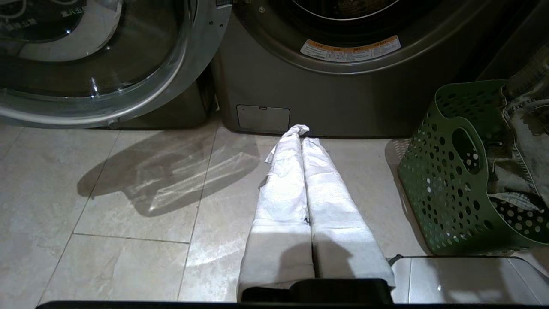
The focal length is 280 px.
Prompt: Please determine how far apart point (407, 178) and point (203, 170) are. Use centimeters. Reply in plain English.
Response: Looks like 61.5 centimeters.

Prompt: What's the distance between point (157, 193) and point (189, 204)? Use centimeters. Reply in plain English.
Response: My estimate is 10.8 centimeters.

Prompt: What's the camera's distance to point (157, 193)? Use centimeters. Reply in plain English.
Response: About 84.1 centimeters.

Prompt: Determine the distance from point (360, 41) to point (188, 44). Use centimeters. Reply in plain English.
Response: Straight line: 41.0 centimeters.

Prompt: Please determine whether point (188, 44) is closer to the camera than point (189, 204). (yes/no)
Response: yes

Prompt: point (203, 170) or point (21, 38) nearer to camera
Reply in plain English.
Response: Point (21, 38) is nearer.

